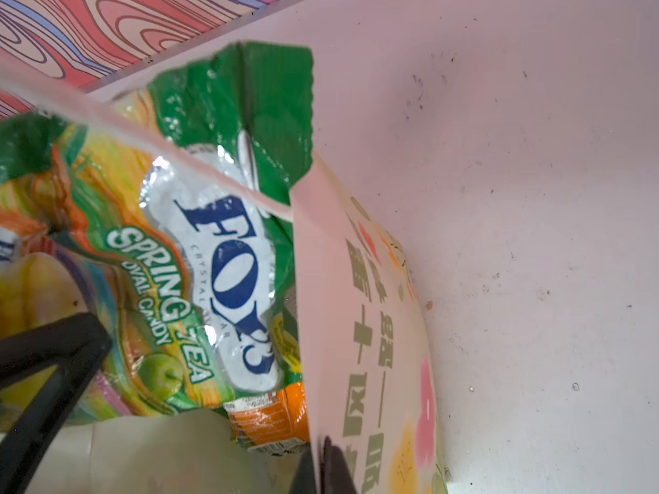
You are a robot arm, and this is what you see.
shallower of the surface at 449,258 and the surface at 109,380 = the surface at 109,380
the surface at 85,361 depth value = 11 centimetres
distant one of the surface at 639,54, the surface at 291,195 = the surface at 639,54
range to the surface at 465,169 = 35 centimetres
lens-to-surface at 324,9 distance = 46 centimetres
